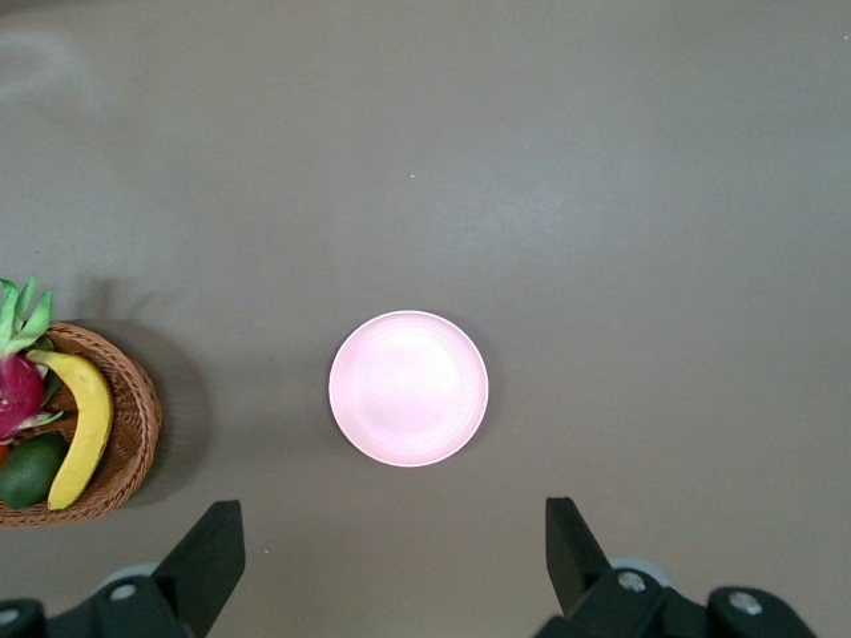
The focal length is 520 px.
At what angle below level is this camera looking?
85°.
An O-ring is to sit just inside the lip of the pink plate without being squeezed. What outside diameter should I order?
0.181 m.
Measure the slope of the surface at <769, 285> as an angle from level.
0°.
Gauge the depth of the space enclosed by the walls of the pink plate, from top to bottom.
0.014 m.
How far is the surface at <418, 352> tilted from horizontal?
1°.
